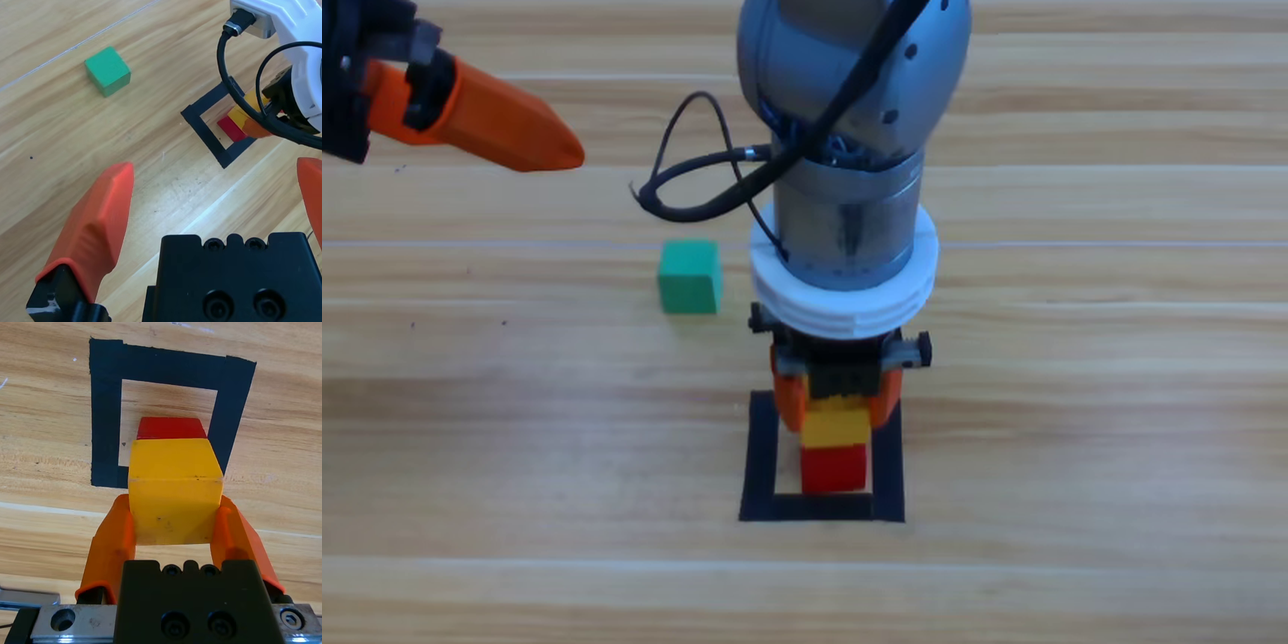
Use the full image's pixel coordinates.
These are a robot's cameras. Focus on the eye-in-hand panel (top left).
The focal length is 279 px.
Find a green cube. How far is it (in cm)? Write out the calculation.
Location: (108, 70)
Edges: (97, 54), (119, 88)
Span in the image = √((119 - 97)² + (88 - 54)²) = 40 px
Actual span ≈ 4.8 cm
Distance = focal length · actual span / span in the image = 279 · 4.8 / 40 = 33.5 cm
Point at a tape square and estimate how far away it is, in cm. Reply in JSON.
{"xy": [201, 122], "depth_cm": 40.4}
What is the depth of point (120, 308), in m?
0.344
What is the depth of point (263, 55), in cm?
44.7
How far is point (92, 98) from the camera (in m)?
0.367
